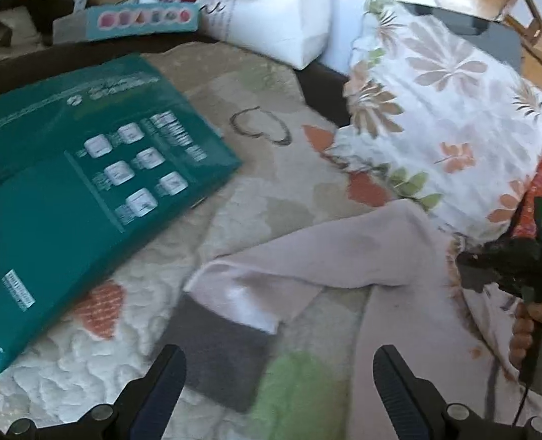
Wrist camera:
How far back from the lens is the teal package near <33, 211>? 17.5 cm
What's the depth of the pale pink cardigan near <410, 291> in this frame? 36.9 cm
What is the depth value of pixel <483, 371>? 30.0 cm
Check whether the grey cuff near <217, 349> lies at a greater depth than the quilted bed cover near <93, 372>. Write 1 for yes and 0 for no. 1
Estimate depth: the floral pillow near <446, 105>. 47.5 cm
Which is closer to where the photo was taken from, pixel <229, 57> or pixel <148, 363>? Pixel <148, 363>
How far does the camera sit from pixel <267, 118>? 51.5 cm
